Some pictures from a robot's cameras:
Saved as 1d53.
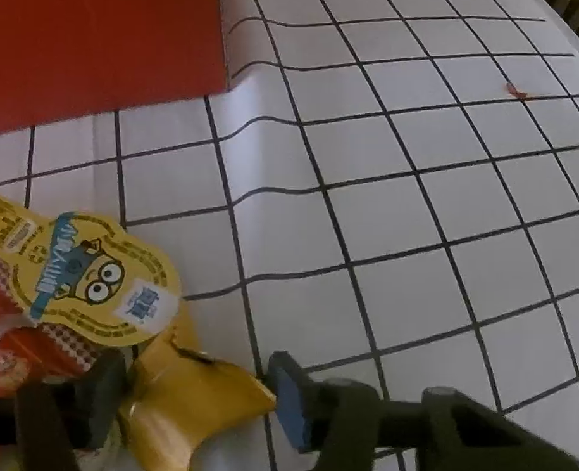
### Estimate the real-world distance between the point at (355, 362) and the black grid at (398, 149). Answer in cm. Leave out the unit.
10.6

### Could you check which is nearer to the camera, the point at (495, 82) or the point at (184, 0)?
point at (184, 0)

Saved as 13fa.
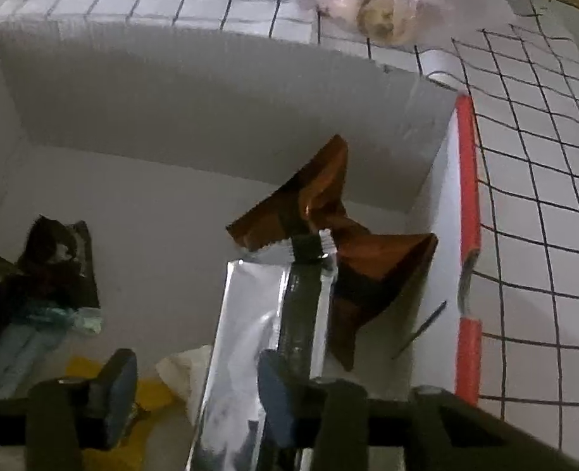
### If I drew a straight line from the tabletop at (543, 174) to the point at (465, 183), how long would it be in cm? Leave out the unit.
20.7

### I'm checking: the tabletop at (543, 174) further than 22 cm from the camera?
Yes

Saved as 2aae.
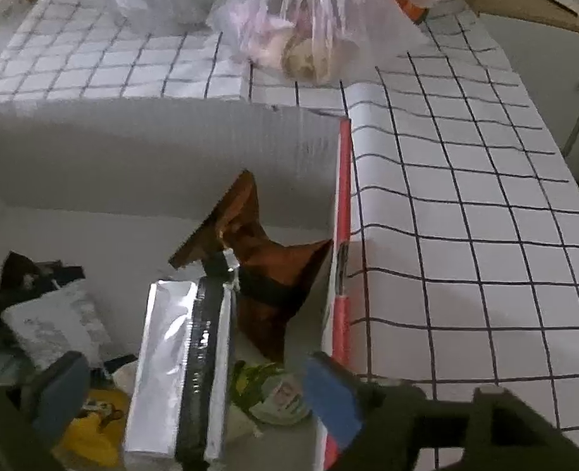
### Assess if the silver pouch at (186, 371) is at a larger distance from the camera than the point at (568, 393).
No

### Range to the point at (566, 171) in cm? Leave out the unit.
41.3

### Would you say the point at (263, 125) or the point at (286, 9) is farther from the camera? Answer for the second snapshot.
point at (286, 9)

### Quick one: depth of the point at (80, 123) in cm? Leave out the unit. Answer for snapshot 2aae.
28.6

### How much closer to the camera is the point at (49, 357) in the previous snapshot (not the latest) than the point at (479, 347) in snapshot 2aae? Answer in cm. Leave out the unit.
6.9

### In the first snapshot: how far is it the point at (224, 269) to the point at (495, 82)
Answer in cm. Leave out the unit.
19.8

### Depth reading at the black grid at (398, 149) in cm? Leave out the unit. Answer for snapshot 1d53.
22.6

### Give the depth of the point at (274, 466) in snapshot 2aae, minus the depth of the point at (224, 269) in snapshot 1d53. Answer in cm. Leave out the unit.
5.4

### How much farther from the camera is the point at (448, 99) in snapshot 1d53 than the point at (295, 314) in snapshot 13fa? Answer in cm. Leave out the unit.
5.3

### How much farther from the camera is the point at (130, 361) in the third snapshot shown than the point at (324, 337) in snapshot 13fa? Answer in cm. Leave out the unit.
8.4

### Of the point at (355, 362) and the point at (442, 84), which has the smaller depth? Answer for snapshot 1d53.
point at (355, 362)

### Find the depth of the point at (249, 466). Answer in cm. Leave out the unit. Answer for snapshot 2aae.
24.4

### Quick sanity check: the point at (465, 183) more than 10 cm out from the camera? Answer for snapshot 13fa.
Yes

